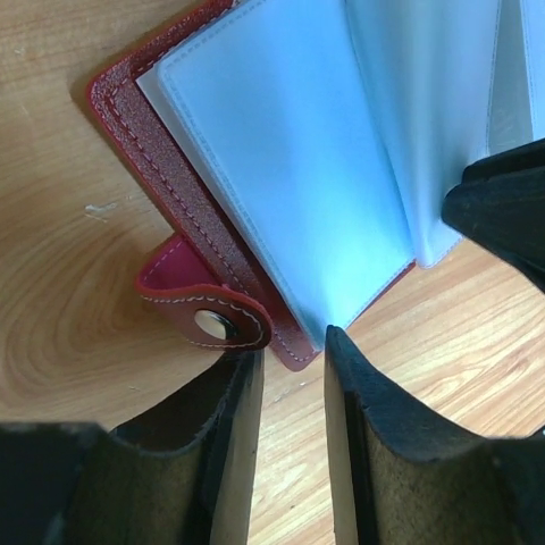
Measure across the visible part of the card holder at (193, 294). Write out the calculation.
Actual span ~ 9.0 cm
Edge pixels: (129, 52), (336, 323)
Apparent span = sqrt((336 - 129)**2 + (323 - 52)**2) = 341 px
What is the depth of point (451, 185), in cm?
15.4
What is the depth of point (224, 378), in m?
0.10
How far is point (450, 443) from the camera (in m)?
0.07
